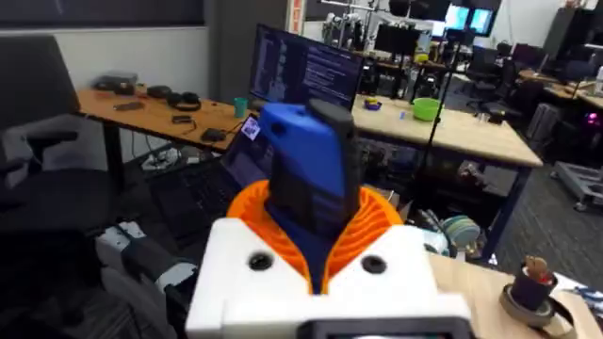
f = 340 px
What's the depth of the surface at 191,296 in this frame, in meters? Round it. Answer: 0.5 m
What's the depth of the surface at 413,158 in this frame, in meters? Round it. Answer: 3.4 m
What's the depth of the surface at 163,30 in this frame, in meters? Round it. Answer: 3.1 m
What's the depth of the surface at 205,203 in this frame, in meters? Round it. Answer: 1.1 m
What's the depth of the surface at 389,33 in this frame, in meters? Round it. Answer: 5.8 m
